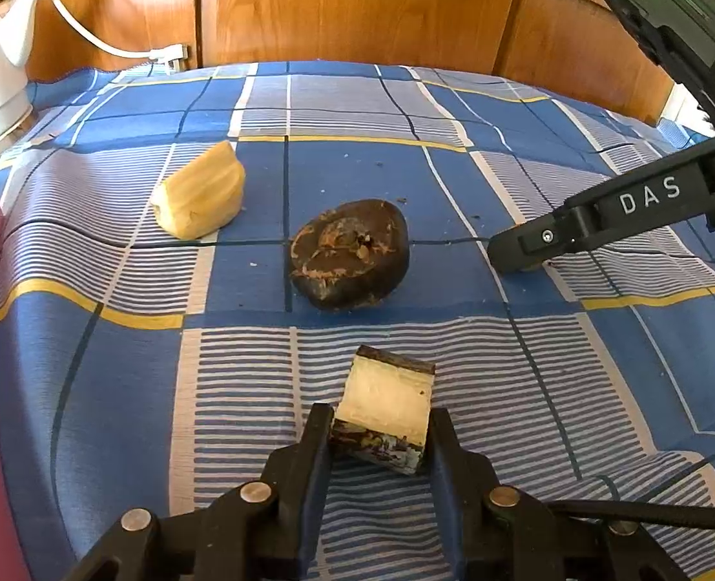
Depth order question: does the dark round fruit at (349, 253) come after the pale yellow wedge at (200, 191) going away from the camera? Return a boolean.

False

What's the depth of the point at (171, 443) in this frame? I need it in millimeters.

107 mm

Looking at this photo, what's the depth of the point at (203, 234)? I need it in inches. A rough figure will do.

7 in

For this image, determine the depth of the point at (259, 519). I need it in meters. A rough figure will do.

0.07 m

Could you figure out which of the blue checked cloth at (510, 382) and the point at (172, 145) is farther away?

The point at (172, 145)

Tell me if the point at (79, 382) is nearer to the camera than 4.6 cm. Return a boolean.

False

